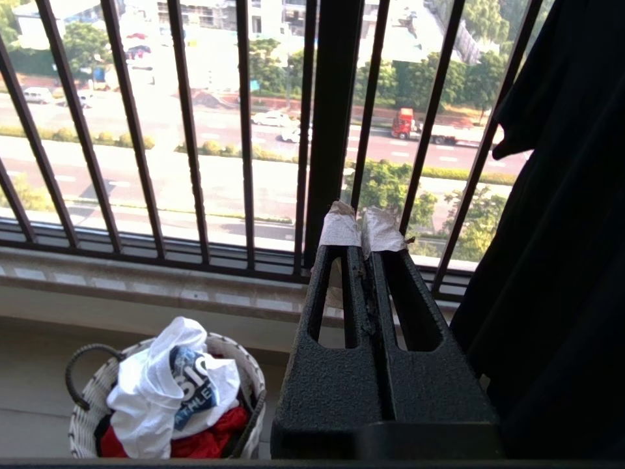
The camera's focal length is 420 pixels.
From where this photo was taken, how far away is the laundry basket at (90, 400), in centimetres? It's roughly 89.2 cm from the lens.
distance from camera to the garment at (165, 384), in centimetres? It's 79.6 cm away.
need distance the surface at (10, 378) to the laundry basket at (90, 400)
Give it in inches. Close to 21.3 in.
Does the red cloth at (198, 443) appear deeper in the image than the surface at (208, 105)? Nope
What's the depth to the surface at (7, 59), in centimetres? Estimated at 89.1 cm.
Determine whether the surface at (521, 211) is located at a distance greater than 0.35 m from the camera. Yep
